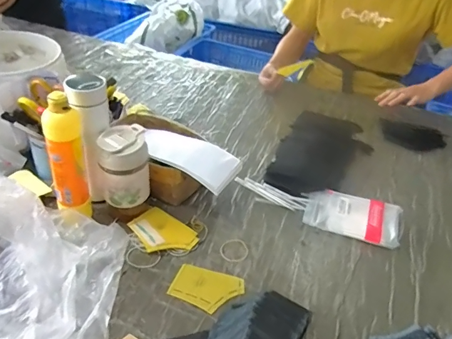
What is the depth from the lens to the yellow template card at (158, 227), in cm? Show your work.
Edge pixels: (138, 216), (189, 250)
Actual size across the line of sight ≈ 10.7 cm
Apparent size = √((189 − 138)² + (250 − 216)²) = 61 px
Focal length ≈ 400 px
Distance = focal length × actual size / apparent size = 400 × 10.7 / 61 = 70.2 cm
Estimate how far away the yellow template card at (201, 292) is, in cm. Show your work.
Edge pixels: (182, 264), (244, 293)
Actual size across the line of sight ≈ 10.5 cm
Apparent size = √((244 − 182)² + (293 − 264)²) = 68 px
Distance = focal length × actual size / apparent size = 400 × 10.5 / 68 = 61.8 cm
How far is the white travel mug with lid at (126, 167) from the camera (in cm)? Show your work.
Edge pixels: (119, 125), (129, 208)
Actual size across the line of sight ≈ 14.3 cm
Apparent size = √((129 − 119)² + (208 − 125)²) = 84 px
Distance = focal length × actual size / apparent size = 400 × 14.3 / 84 = 68.1 cm
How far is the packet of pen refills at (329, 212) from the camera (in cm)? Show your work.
Edge pixels: (235, 181), (400, 222)
Actual size across the line of sight ≈ 33.2 cm
Apparent size = √((400 − 235)² + (222 − 181)²) = 170 px
Distance = focal length × actual size / apparent size = 400 × 33.2 / 170 = 78.1 cm
